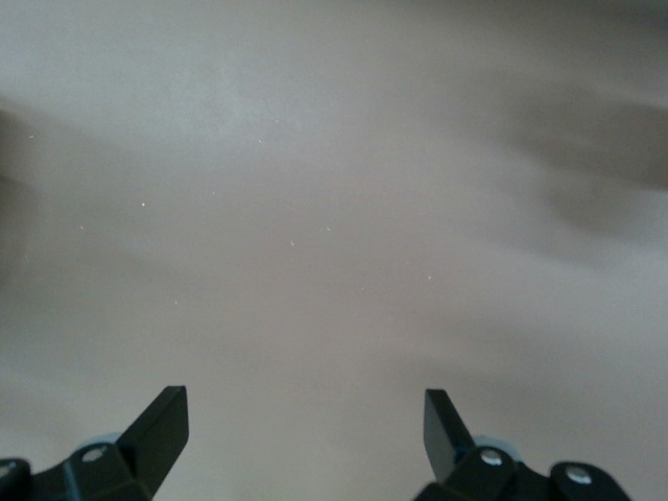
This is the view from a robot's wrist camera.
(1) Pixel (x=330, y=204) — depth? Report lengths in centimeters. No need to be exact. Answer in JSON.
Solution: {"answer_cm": 54}
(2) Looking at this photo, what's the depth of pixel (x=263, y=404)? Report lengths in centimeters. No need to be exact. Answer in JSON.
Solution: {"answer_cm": 60}
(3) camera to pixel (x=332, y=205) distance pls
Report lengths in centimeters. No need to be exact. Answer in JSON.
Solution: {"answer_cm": 54}
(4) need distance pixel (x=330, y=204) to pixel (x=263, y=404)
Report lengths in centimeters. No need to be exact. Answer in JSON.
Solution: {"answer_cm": 31}
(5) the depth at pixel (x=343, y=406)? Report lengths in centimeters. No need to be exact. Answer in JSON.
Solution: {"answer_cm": 59}
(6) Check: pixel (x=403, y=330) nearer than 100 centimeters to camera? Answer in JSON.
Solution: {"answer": true}
